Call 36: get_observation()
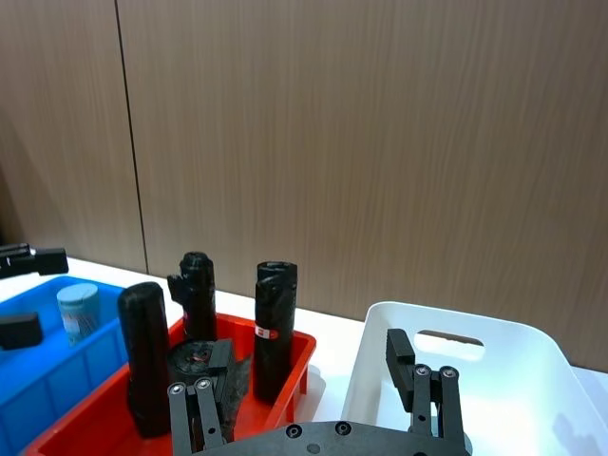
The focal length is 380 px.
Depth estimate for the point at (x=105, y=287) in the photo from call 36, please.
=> 54.3cm
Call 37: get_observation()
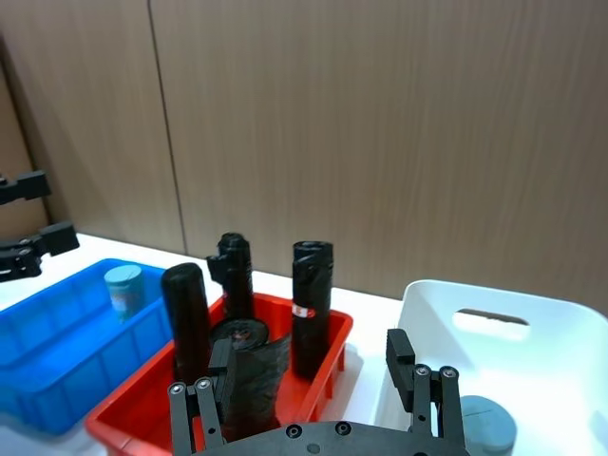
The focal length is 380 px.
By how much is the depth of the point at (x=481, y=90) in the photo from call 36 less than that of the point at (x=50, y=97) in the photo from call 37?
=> 29.3cm
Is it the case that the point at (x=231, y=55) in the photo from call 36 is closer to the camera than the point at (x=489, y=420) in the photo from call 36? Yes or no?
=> no
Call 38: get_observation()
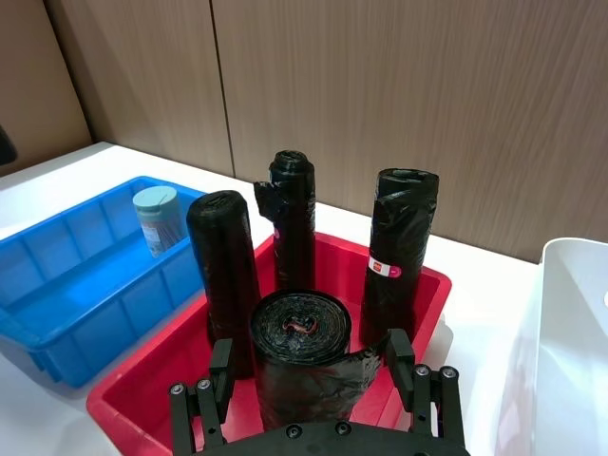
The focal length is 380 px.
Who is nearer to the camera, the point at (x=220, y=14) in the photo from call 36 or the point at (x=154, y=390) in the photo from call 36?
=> the point at (x=154, y=390) in the photo from call 36
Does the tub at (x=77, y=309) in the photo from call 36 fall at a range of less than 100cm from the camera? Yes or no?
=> yes
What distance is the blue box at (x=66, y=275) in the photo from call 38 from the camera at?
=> 43.6cm
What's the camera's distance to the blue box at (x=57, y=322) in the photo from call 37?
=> 52.5cm
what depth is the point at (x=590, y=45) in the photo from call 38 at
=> 32.8cm
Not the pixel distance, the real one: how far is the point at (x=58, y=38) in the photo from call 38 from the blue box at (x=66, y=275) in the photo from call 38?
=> 54.5cm
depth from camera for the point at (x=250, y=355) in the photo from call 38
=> 30.7cm
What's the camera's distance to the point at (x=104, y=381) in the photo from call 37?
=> 42.2cm
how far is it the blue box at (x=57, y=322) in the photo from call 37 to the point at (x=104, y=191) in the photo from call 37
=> 35.1cm
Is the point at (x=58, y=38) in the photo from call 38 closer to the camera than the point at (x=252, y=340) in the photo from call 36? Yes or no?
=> no
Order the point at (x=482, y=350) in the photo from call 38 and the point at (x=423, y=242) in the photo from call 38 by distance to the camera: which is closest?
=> the point at (x=423, y=242) in the photo from call 38
